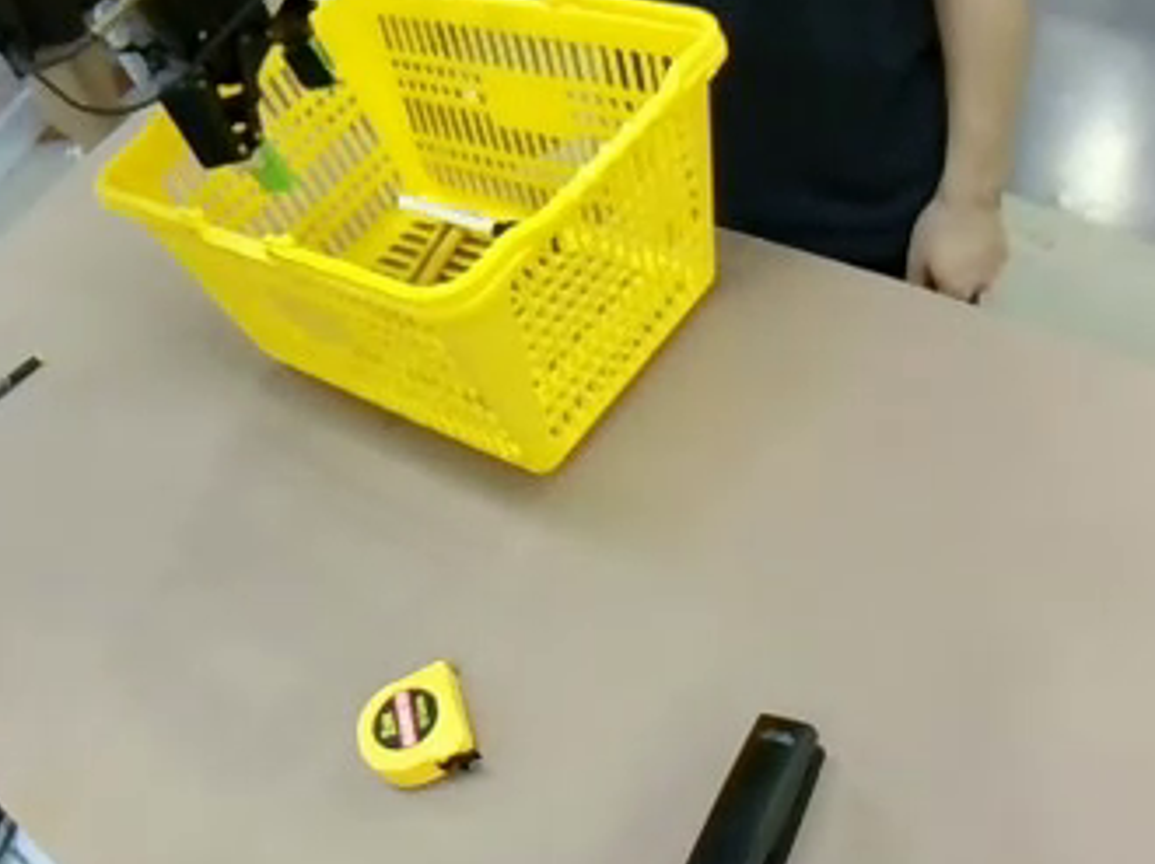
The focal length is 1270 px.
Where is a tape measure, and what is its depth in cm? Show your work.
Location: (418, 736)
Edges: (363, 750), (464, 710)
Span in pixels = √((464 - 363)² + (750 - 710)²) = 109 px
Real span ≈ 5.8 cm
Depth = focal length · real span / span in pixels = 1270 · 5.8 / 109 = 67.6 cm
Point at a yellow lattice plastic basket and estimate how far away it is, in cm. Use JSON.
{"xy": [470, 204], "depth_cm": 93.5}
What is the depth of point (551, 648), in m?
0.690
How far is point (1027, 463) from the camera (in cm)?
65.8
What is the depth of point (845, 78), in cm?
88.9
